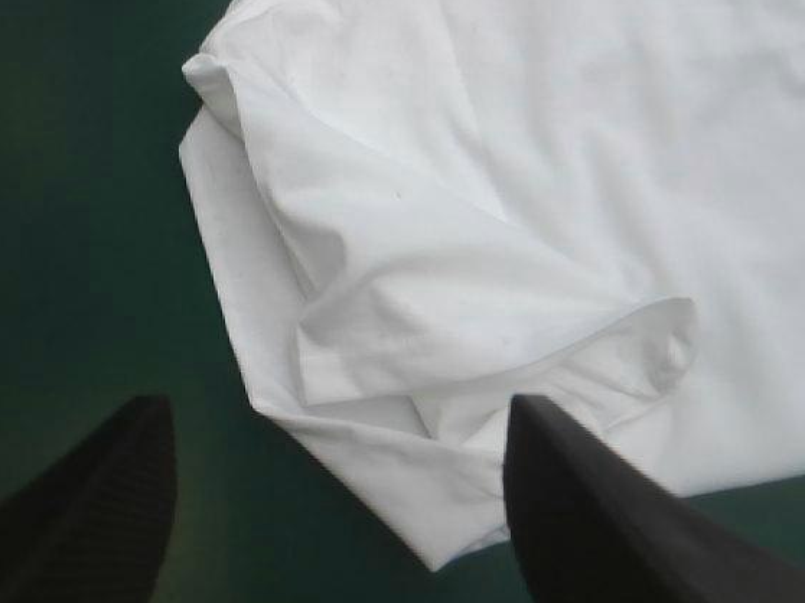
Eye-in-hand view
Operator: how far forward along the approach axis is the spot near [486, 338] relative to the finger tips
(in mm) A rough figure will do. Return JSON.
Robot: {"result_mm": 139}
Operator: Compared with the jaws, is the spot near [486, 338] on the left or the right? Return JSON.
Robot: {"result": "right"}
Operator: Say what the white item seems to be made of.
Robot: It seems to be made of soft, thin fabric.
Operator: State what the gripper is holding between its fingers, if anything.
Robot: Nothing is held between the fingers.
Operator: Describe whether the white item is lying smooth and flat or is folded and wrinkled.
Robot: It is partly folded over itself and wrinkled, especially near its left end.
